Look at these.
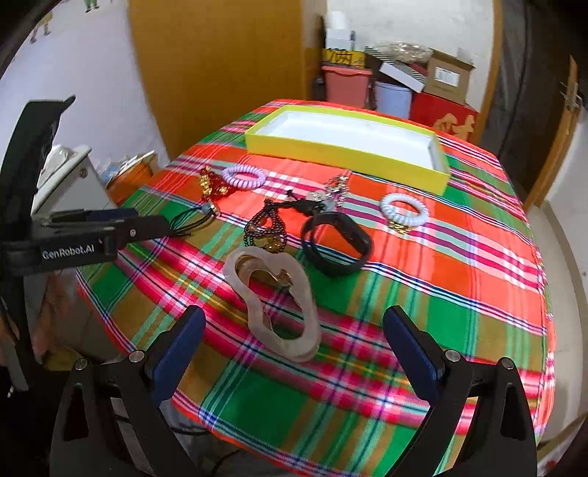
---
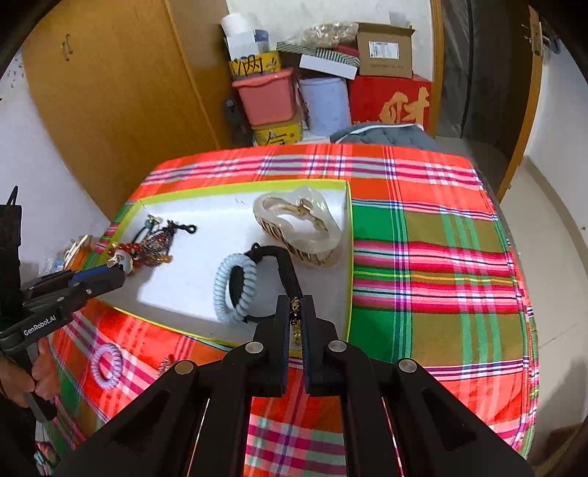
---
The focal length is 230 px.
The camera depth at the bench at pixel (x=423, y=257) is 17.4 centimeters.
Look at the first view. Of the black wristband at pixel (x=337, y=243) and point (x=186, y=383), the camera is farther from the black wristband at pixel (x=337, y=243).
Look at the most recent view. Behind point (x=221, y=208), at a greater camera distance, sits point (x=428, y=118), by 56.1 centimeters.
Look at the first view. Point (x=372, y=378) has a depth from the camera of 12.8 centimeters.
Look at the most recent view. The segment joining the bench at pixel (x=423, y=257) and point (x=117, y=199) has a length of 115.1 centimeters.
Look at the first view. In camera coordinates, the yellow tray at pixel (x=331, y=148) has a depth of 25.7 centimeters.
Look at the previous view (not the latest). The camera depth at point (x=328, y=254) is 19.5 centimeters.
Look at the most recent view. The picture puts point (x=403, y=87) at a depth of 71.5 centimeters.
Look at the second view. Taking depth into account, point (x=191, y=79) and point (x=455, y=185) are 66.6 centimeters apart.
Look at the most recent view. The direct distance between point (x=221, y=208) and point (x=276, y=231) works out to 10.1 centimeters.
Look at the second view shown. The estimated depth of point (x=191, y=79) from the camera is 45.9 centimeters.
